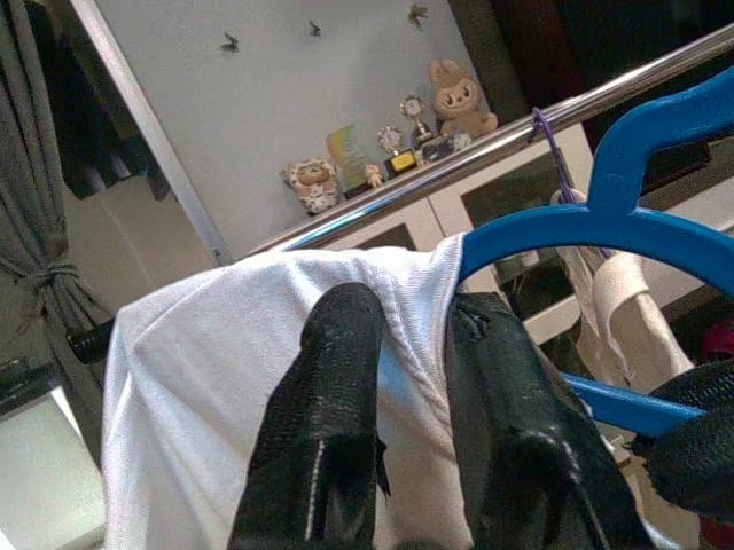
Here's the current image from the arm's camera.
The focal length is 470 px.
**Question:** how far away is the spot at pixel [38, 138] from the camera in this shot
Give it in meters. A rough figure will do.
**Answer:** It's roughly 0.96 meters from the lens.

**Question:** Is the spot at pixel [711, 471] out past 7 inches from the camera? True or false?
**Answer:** False

